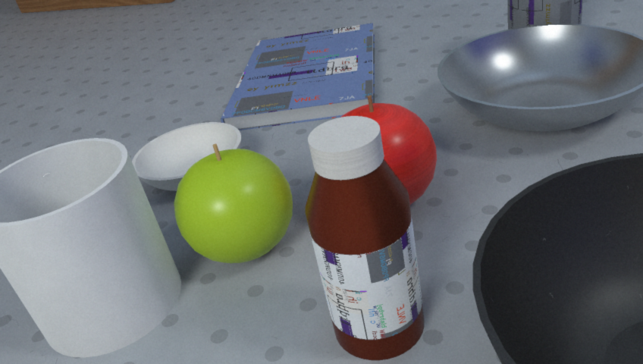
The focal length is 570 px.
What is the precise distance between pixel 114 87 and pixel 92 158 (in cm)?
37.2

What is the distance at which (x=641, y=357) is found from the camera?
0.25 m

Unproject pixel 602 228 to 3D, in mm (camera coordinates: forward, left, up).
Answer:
(278, -137, -23)

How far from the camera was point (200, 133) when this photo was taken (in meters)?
0.48

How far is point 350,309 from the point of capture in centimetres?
26.1

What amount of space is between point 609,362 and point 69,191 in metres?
0.30

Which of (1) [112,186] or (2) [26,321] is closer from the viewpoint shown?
(1) [112,186]

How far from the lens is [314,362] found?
282 mm

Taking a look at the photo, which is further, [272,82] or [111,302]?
[272,82]

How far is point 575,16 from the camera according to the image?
49.6 cm

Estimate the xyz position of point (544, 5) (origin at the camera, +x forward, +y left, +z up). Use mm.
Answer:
(486, -190, 150)

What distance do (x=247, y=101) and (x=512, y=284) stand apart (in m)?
0.34

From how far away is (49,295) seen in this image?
0.947 feet

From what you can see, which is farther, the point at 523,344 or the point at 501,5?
the point at 501,5

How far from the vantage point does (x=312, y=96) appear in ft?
1.69

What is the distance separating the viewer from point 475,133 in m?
0.44

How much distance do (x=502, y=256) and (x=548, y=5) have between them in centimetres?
31.7
